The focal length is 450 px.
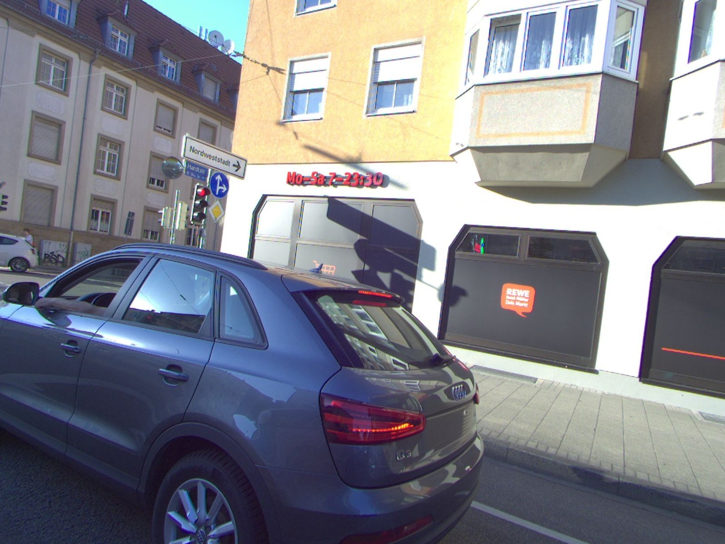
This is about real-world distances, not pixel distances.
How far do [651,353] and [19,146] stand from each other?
89.5 feet

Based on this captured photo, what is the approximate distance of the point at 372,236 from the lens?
1053cm

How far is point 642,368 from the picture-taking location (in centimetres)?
787

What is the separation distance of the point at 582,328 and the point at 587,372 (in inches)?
30.2

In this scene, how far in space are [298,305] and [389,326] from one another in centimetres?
77

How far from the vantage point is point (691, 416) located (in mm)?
7062

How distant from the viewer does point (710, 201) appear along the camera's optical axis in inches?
298

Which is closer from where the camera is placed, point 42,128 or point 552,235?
point 552,235

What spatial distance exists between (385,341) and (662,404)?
6.97m

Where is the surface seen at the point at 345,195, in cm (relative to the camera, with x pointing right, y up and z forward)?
(-43, 179, 1087)

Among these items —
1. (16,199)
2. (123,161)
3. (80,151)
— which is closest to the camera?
(16,199)

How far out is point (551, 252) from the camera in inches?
364

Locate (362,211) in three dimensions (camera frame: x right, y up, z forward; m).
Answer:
(-0.01, 1.38, 10.67)

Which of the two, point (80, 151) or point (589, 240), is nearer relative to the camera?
point (589, 240)

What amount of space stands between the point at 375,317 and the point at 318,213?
8924 mm

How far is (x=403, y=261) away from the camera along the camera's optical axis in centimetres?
1009

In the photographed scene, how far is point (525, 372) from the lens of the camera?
870 cm

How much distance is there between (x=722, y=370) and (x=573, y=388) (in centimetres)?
222

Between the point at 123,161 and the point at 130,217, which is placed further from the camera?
the point at 123,161

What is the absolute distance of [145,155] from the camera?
27.8 meters

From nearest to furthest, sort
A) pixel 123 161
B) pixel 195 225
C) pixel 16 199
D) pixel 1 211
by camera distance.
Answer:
pixel 1 211, pixel 16 199, pixel 123 161, pixel 195 225

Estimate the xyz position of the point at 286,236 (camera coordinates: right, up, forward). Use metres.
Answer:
(-2.02, 0.90, 11.69)

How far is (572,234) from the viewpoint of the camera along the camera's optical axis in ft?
28.0
